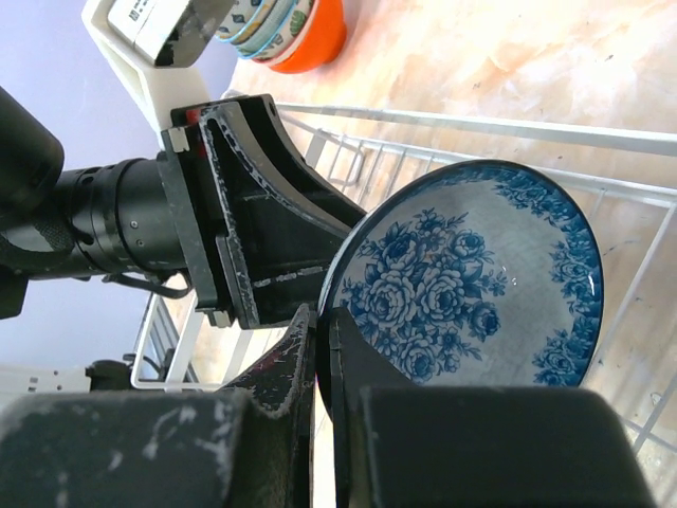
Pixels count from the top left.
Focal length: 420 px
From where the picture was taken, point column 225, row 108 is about 0.160 meters away.
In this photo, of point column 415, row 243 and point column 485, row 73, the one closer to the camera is point column 415, row 243.
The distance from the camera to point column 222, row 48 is 0.741 meters.
